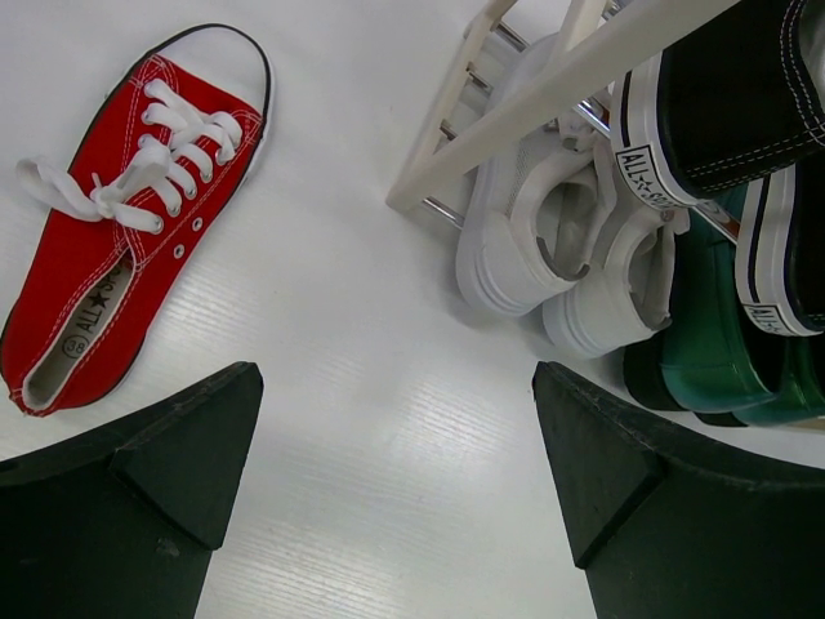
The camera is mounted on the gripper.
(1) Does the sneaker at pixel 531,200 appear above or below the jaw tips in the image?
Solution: above
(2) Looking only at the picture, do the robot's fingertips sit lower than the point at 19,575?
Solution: no
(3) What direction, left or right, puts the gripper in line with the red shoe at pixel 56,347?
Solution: left
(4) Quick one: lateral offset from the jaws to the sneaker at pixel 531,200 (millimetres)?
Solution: 80 millimetres right
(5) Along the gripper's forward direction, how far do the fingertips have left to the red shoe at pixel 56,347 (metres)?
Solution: approx. 0.059 metres
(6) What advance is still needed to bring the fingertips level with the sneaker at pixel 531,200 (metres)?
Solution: approx. 0.177 metres
